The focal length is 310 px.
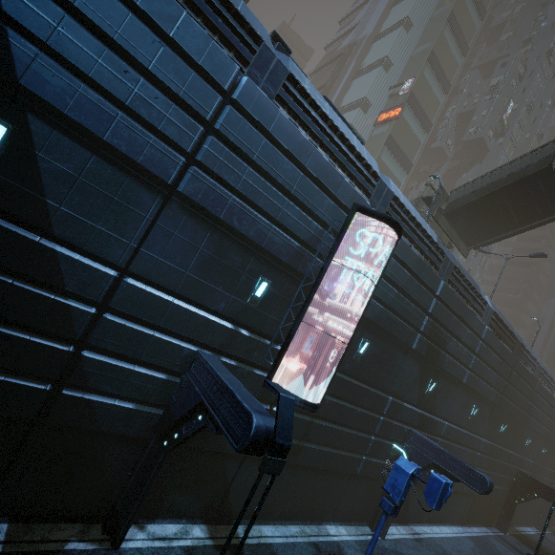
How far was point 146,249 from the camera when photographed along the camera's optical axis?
24.9 ft

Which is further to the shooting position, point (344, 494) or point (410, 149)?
point (410, 149)

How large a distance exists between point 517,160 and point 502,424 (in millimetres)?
18122

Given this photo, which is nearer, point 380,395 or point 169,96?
point 169,96

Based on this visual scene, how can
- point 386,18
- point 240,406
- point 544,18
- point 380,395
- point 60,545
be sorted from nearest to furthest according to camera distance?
1. point 240,406
2. point 60,545
3. point 380,395
4. point 386,18
5. point 544,18

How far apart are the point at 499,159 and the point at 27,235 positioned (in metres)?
53.3

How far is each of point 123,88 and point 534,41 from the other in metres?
67.2

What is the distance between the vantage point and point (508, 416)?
2190 centimetres

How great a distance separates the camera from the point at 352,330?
1182 centimetres

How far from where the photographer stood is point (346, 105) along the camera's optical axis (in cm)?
3794

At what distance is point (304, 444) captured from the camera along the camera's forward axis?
11166 millimetres

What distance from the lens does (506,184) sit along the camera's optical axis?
666 inches

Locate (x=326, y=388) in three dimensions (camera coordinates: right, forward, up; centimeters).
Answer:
(174, 1068, -392)

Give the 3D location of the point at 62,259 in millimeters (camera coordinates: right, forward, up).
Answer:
(-4522, 6592, 376)

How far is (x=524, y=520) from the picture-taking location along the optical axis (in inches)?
1116

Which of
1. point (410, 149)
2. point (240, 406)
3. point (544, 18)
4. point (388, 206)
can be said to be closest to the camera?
point (240, 406)

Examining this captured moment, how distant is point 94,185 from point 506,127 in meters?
55.0

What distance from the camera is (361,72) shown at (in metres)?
39.6

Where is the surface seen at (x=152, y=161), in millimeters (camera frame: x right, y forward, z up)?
(-2875, 7188, 2663)

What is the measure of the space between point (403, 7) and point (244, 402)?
2035 inches

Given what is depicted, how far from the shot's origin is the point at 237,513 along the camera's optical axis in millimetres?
10275

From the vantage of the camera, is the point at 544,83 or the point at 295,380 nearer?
the point at 295,380

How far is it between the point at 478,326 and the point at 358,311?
32.1 ft
